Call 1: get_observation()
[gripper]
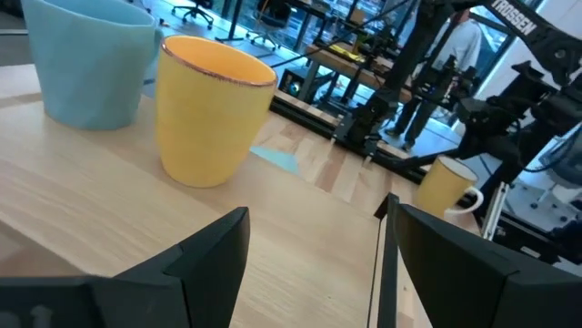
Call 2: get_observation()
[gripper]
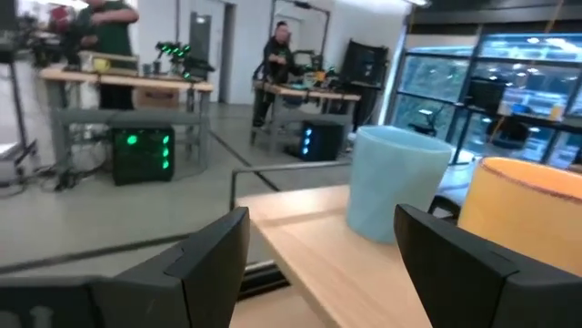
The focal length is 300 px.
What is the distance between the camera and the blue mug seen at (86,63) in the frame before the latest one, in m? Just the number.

0.223

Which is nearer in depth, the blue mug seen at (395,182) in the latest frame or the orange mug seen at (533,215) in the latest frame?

orange mug

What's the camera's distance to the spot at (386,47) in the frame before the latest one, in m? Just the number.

2.038

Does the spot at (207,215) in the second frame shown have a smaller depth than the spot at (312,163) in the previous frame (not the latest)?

No.

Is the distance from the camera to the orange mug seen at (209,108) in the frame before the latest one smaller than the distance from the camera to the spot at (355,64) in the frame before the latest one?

Yes.

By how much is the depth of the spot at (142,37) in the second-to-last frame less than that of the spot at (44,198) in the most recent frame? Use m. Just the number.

1.905

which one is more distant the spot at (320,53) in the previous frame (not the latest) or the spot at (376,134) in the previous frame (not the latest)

spot at (320,53) in the previous frame (not the latest)

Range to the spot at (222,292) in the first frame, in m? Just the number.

0.079

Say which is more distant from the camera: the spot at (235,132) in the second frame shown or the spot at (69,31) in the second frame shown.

spot at (235,132) in the second frame shown

